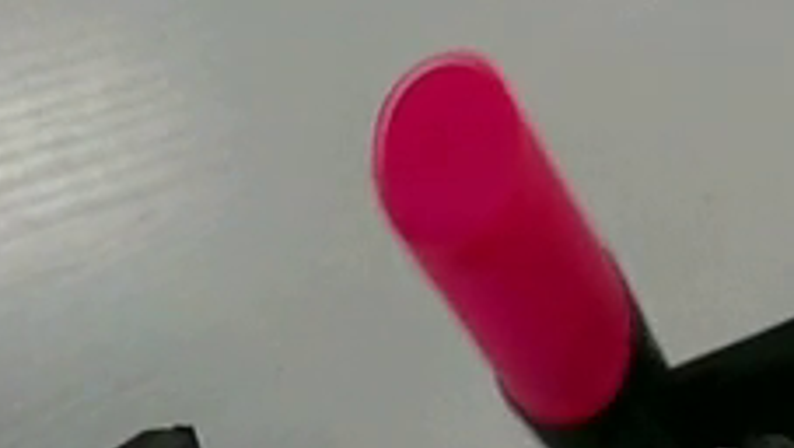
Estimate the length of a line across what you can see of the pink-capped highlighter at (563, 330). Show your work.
Physical size ≈ 1.7 cm
Opposite edges: (494, 373), (628, 291)
Size in the image = √((628 - 494)² + (373 - 291)²) = 157 px
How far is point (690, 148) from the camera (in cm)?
47.7
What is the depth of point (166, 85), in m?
0.334
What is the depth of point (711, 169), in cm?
48.4
